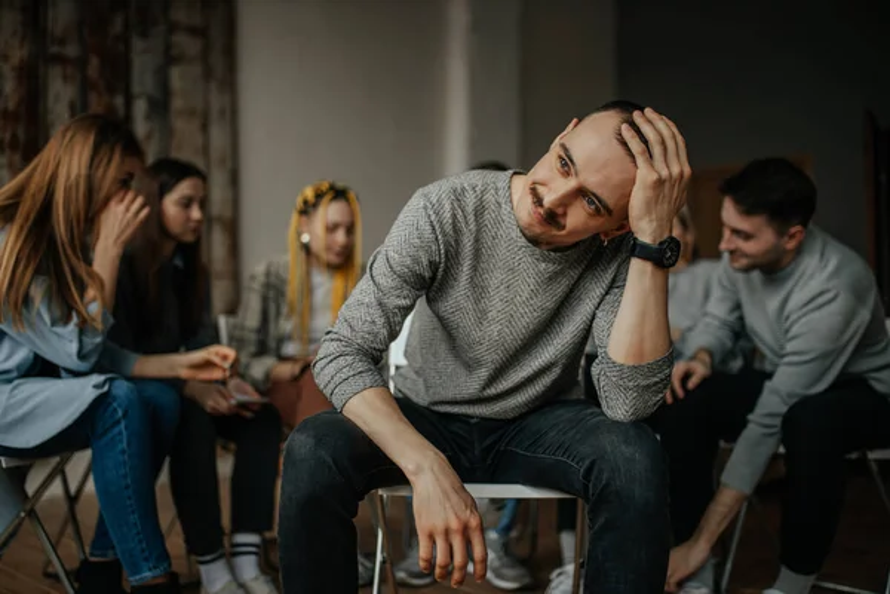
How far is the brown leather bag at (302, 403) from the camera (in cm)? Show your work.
Edge pixels: (270, 402), (314, 378)
Actual size ≈ 14.2 cm
Size in pixels = √((314 − 270)² + (402 − 378)²) = 50 px
Focal length ≈ 930 px
Distance from the camera = focal length × actual size ÷ size in pixels = 930 × 14.2 ÷ 50 = 264.1 cm
